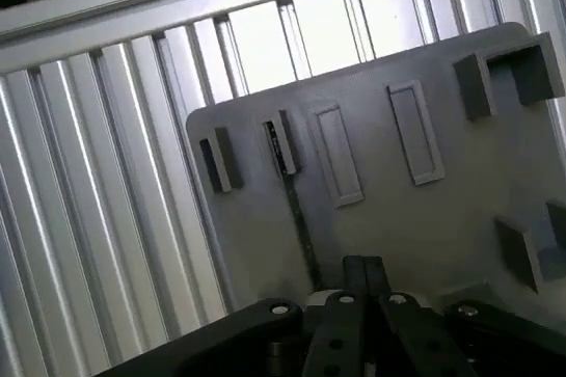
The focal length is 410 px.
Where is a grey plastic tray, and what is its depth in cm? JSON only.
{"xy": [421, 153], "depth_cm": 23.0}
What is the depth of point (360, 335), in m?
0.089
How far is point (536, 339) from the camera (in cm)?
8.7
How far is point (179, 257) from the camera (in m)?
0.250
